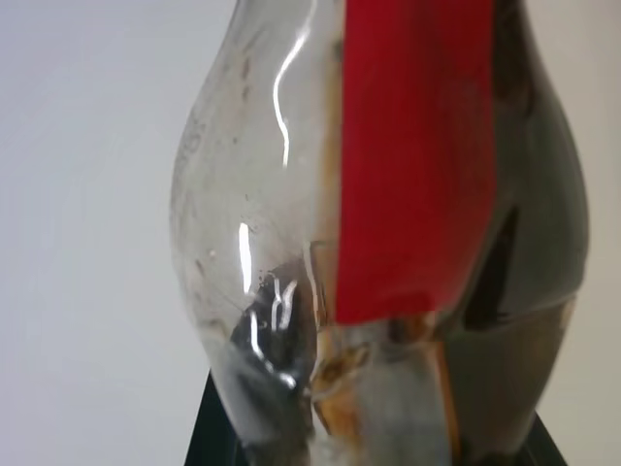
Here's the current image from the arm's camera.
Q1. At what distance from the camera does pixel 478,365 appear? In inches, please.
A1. 5.0 inches

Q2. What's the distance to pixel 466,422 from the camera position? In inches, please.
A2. 3.4 inches

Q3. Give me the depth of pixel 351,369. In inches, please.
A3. 3.2 inches

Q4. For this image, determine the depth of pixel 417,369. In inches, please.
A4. 3.2 inches

